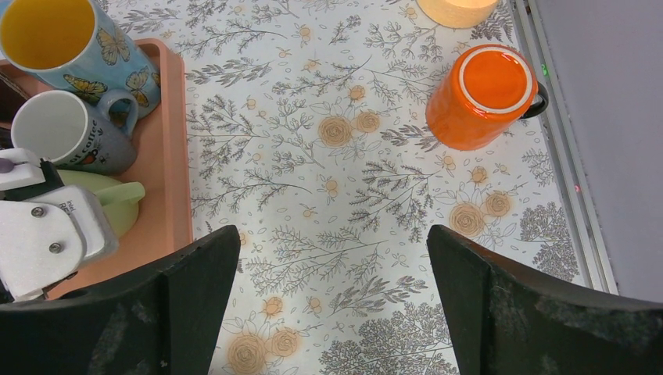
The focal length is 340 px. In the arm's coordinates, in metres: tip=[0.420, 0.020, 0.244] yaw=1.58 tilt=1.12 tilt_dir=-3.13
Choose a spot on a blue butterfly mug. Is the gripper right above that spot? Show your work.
Blue butterfly mug: at (55, 43)
Going straight down, the gripper lands at: (340, 259)
Error right in the image ≈ -0.266 m
Error up in the image ≈ 0.196 m
Image right, in the arm's axes = (cos(yaw), sin(yaw)) = (cos(1.58), sin(1.58)) = (-0.009, 1.000)
Image up, in the arm's axes = (-sin(yaw), cos(yaw)) = (-1.000, -0.009)
Move = error right × image right + error up × image up = -0.266 × (-0.009, 1.000) + 0.196 × (-1.000, -0.009) = (-0.194, -0.268) m
Goal = tip + move = (0.420, 0.020) + (-0.194, -0.268) = (0.226, -0.248) m
Distance to move = √((-0.194)² + (-0.268)²) = 0.331 m
Lined up (within 0.02 m)? 0.331 ≥ 0.02, so no
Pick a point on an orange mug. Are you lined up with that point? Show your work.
Orange mug: at (485, 94)
Going straight down, the gripper lands at: (340, 259)
Error right in the image ≈ 0.140 m
Error up in the image ≈ 0.149 m
Image right, in the arm's axes = (cos(yaw), sin(yaw)) = (cos(1.58), sin(1.58)) = (-0.009, 1.000)
Image up, in the arm's axes = (-sin(yaw), cos(yaw)) = (-1.000, -0.009)
Move = error right × image right + error up × image up = 0.140 × (-0.009, 1.000) + 0.149 × (-1.000, -0.009) = (-0.150, 0.139) m
Goal = tip + move = (0.420, 0.020) + (-0.150, 0.139) = (0.270, 0.159) m
Distance to move = √((-0.150)² + 0.139²) = 0.205 m
Lined up (within 0.02 m)? 0.205 ≥ 0.02, so no
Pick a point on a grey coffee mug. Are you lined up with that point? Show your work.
Grey coffee mug: at (66, 133)
Going straight down, the gripper lands at: (340, 259)
Error right in the image ≈ -0.248 m
Error up in the image ≈ 0.110 m
Image right, in the arm's axes = (cos(yaw), sin(yaw)) = (cos(1.58), sin(1.58)) = (-0.009, 1.000)
Image up, in the arm's axes = (-sin(yaw), cos(yaw)) = (-1.000, -0.009)
Move = error right × image right + error up × image up = -0.248 × (-0.009, 1.000) + 0.110 × (-1.000, -0.009) = (-0.108, -0.249) m
Goal = tip + move = (0.420, 0.020) + (-0.108, -0.249) = (0.312, -0.229) m
Distance to move = √((-0.108)² + (-0.249)²) = 0.271 m
Lined up (within 0.02 m)? 0.271 ≥ 0.02, so no
